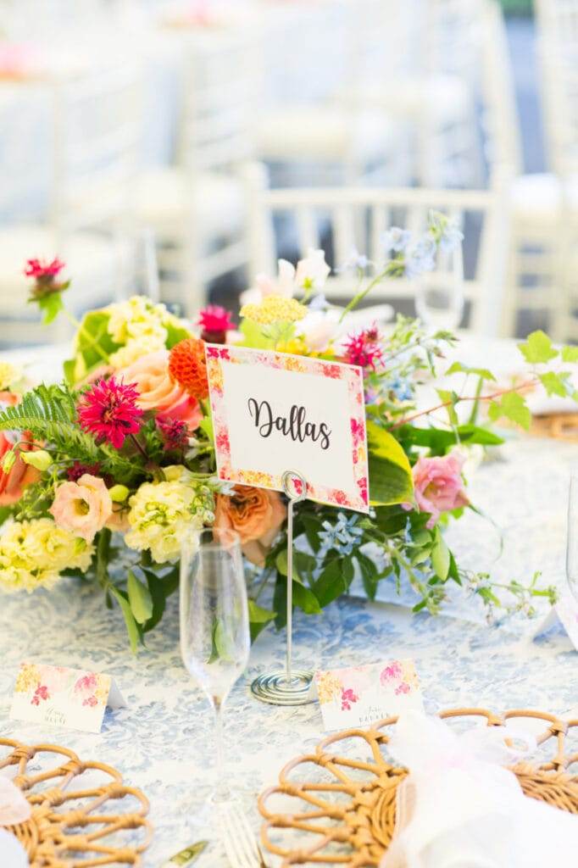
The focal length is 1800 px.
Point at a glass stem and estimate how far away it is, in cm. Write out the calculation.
Location: (219, 753)
Edges: (217, 696), (221, 801)
Span in the image = √((221 - 217)² + (801 - 696)²) = 105 px
Actual span ≈ 8.7 cm
Depth = focal length · actual span / span in the image = 1800 · 8.7 / 105 = 149.1 cm
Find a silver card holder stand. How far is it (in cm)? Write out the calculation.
Location: (291, 677)
Edges: (282, 705), (294, 470)
Span in the image = √((294 - 282)² + (705 - 470)²) = 235 px
Actual span ≈ 21.6 cm
Depth = focal length · actual span / span in the image = 1800 · 21.6 / 235 = 165.4 cm
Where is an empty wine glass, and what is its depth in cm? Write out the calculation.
Location: (214, 626)
Edges: (212, 531), (219, 801)
Span in the image = √((219 - 212)² + (801 - 531)²) = 270 px
Actual span ≈ 21.7 cm
Depth = focal length · actual span / span in the image = 1800 · 21.7 / 270 = 144.7 cm
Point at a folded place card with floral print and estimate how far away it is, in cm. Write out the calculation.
Location: (63, 696)
Edges: (13, 692), (125, 703)
Span in the image = √((125 - 13)² + (703 - 692)²) = 113 px
Actual span ≈ 10.1 cm
Depth = focal length · actual span / span in the image = 1800 · 10.1 / 113 = 160.9 cm
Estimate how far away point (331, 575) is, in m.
1.753
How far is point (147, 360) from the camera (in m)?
1.778
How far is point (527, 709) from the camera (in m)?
1.613
